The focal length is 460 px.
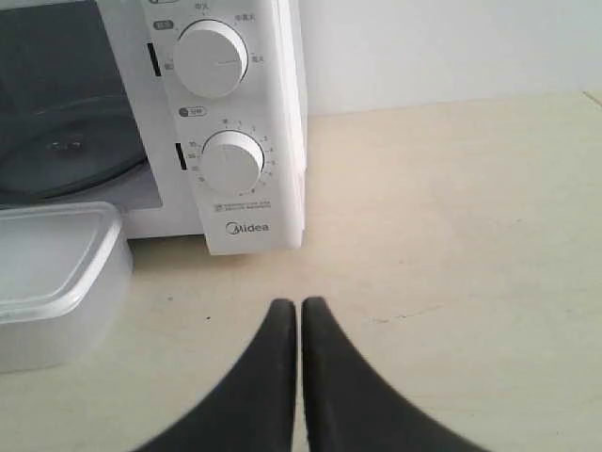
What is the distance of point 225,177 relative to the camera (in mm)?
350

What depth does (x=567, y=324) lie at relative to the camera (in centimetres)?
32.9

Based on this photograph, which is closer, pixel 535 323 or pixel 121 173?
pixel 535 323

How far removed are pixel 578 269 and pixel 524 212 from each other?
8.3 centimetres

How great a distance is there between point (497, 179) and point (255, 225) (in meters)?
0.271

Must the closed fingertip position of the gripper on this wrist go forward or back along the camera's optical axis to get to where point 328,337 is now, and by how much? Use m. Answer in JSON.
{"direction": "back", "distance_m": 0.026}

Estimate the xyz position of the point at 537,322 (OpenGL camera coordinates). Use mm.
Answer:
(169, -82, -332)

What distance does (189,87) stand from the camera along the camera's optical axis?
318 mm

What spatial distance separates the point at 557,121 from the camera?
0.592 meters

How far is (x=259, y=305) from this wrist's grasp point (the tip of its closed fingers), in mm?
253

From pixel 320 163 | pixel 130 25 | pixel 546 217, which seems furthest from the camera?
pixel 320 163

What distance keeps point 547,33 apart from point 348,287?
46.8 cm

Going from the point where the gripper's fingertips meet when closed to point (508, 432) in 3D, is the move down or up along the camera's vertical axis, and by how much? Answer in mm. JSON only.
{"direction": "down", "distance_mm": 96}

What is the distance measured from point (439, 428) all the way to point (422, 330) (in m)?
0.285

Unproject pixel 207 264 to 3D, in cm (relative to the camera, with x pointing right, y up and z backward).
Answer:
(-8.2, -5.2, -41.3)

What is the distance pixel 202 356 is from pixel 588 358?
258 mm

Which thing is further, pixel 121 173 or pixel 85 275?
pixel 121 173

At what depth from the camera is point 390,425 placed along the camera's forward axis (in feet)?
0.213

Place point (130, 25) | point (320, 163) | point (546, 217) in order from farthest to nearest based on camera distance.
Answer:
point (320, 163), point (546, 217), point (130, 25)

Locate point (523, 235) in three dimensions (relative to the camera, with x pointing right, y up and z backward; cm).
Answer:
(19.8, -2.6, -41.2)

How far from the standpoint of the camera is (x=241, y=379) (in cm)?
7.9

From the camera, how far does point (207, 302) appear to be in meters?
0.374

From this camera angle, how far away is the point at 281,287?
1.254 feet

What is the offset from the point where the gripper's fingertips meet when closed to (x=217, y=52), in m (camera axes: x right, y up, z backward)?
(-0.054, 0.133, -0.179)

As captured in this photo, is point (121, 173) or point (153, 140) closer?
point (153, 140)

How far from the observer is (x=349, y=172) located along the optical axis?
0.531 meters

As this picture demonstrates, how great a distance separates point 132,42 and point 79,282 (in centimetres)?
16.7
